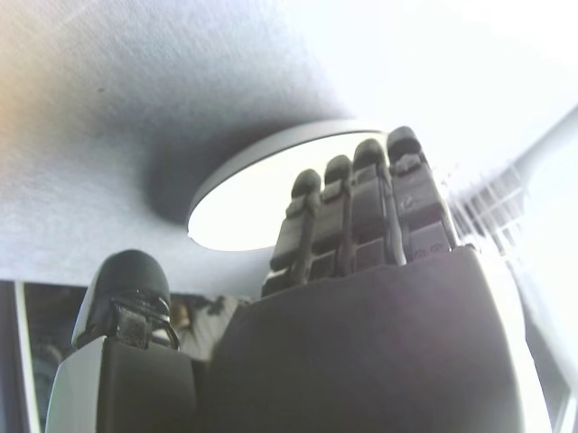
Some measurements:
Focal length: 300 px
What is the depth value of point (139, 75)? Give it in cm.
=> 13.1 cm.
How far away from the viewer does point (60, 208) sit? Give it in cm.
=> 19.1 cm.
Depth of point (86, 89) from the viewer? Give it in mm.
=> 127 mm.
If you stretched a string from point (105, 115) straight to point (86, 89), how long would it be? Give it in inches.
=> 0.7 in.
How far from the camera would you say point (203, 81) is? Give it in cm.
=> 14.6 cm.
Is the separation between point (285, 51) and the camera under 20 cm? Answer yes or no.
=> Yes.
